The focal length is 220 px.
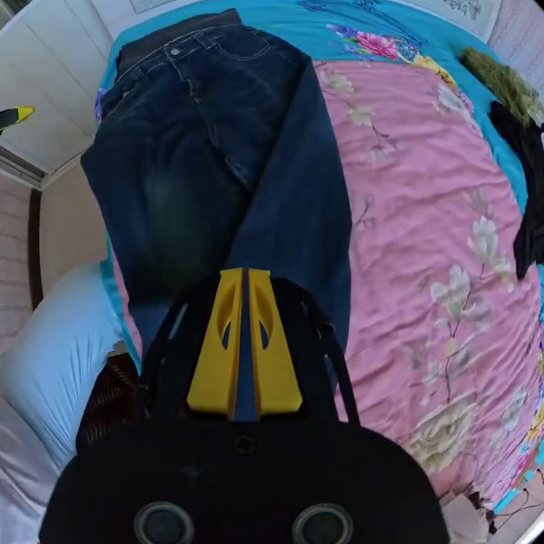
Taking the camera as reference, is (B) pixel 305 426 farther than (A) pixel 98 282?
No

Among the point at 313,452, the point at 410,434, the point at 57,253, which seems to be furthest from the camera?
the point at 57,253

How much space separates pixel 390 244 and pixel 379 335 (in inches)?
5.46

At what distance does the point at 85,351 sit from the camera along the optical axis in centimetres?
30.9

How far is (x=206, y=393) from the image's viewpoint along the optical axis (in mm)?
60

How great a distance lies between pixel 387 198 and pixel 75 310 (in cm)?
58.5

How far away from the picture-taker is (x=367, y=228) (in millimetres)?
315

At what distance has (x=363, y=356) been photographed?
30.3 centimetres

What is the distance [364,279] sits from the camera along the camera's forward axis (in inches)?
12.19

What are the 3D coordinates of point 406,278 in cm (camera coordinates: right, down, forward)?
(21.2, 1.0, 31.3)

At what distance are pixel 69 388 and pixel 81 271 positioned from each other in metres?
0.242

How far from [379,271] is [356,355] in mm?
129

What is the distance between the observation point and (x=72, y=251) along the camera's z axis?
97.9 centimetres

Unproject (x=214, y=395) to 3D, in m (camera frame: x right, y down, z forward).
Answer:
(-0.017, 0.038, 0.060)

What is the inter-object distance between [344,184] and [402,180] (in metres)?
0.125

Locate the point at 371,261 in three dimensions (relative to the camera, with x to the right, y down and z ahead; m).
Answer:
(0.148, -0.015, 0.312)

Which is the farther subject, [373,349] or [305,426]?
[373,349]

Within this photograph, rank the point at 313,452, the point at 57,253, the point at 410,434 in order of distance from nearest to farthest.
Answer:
the point at 313,452 → the point at 410,434 → the point at 57,253

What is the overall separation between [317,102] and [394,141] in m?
0.158

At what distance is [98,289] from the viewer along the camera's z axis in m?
0.337

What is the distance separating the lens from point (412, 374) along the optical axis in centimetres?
30.6

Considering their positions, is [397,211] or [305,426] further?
[397,211]

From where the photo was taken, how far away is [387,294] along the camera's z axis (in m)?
0.310
